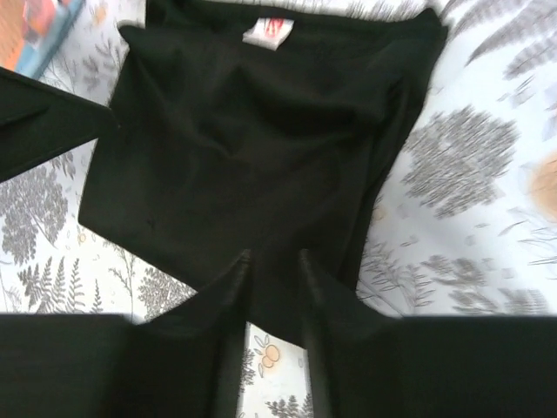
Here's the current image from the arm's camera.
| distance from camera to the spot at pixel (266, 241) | 20 centimeters. |
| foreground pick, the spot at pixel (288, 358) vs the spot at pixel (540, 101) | The spot at pixel (540, 101). |
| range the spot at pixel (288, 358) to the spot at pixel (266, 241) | 9 centimeters. |
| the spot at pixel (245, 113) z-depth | 21 centimeters. |
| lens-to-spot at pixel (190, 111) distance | 23 centimeters. |
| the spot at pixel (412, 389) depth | 3 centimeters. |
